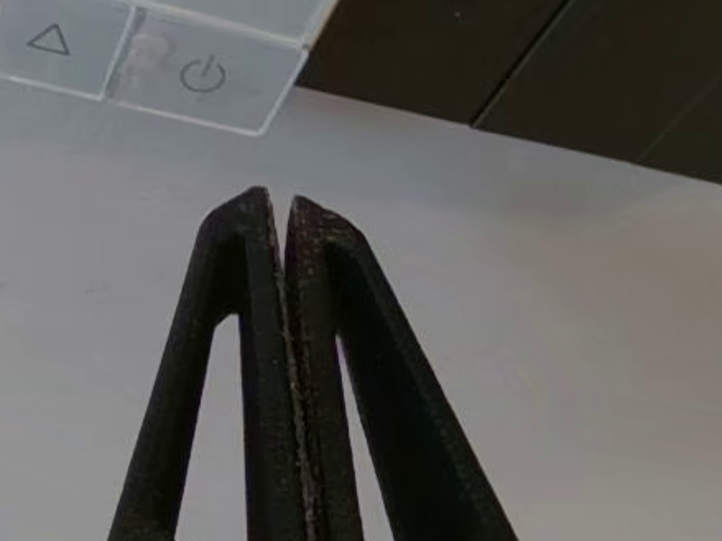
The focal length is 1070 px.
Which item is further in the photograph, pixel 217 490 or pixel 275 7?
pixel 217 490

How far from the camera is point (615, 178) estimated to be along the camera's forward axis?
0.179 m

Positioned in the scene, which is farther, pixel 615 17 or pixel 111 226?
pixel 111 226

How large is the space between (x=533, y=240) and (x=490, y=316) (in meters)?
0.023

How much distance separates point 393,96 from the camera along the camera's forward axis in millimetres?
144

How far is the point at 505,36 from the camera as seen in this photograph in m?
0.137

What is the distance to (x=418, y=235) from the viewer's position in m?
0.183

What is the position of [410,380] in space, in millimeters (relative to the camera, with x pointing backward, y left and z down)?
(-102, -4, 10)

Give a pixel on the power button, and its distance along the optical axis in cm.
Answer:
(204, 78), 12.6 cm

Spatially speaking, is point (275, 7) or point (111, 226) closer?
point (275, 7)

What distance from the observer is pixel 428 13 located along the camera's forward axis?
0.433 ft

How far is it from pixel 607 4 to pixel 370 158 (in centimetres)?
4.5

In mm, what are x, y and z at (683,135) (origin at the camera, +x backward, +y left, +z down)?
(-159, -44, -19)

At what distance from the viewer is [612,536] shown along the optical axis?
305mm

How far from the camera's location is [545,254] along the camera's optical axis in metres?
0.193

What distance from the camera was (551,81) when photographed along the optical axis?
5.71 inches

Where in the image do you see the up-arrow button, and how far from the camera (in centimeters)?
(48, 43), 11.9 centimeters

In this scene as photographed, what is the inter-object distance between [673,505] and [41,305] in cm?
18.1
